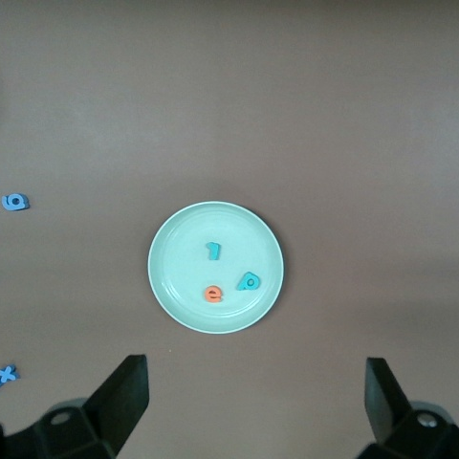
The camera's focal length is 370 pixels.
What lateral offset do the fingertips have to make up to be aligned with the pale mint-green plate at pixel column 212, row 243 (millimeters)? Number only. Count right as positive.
-93

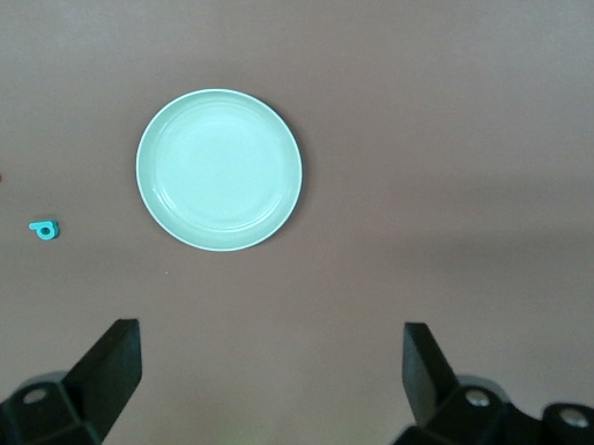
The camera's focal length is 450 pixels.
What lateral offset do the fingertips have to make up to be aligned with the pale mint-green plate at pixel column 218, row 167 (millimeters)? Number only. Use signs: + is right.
-93

